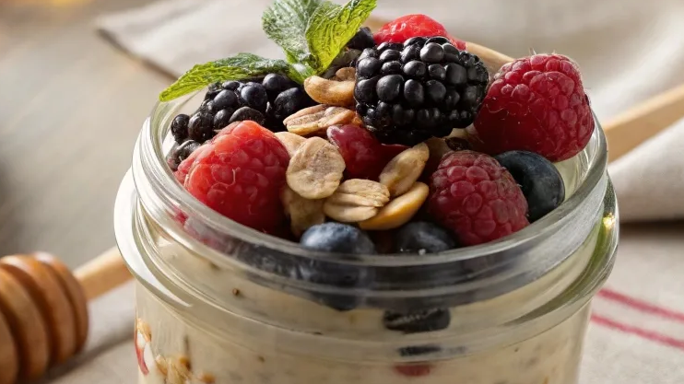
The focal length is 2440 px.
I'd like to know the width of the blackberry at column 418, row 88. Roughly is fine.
19 mm
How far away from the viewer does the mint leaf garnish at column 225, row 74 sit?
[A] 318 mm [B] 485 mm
B
